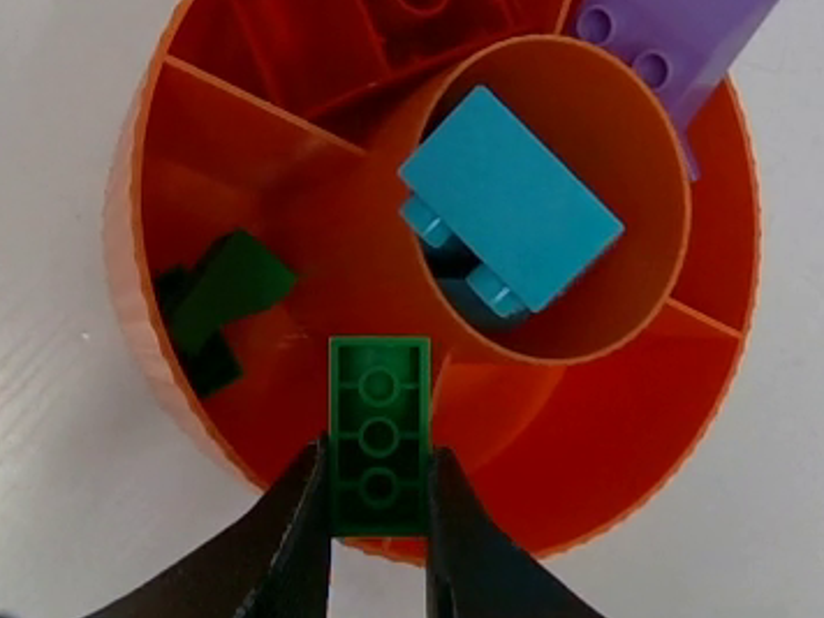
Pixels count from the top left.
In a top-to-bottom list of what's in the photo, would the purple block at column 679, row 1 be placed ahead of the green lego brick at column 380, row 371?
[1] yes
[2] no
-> [1] yes
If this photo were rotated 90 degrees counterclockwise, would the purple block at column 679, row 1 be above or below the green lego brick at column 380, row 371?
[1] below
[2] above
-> [2] above
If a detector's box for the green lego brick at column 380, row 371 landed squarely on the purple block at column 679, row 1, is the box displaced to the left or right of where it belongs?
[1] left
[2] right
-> [2] right
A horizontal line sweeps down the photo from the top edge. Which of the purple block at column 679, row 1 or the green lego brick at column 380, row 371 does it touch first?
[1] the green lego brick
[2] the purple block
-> [2] the purple block
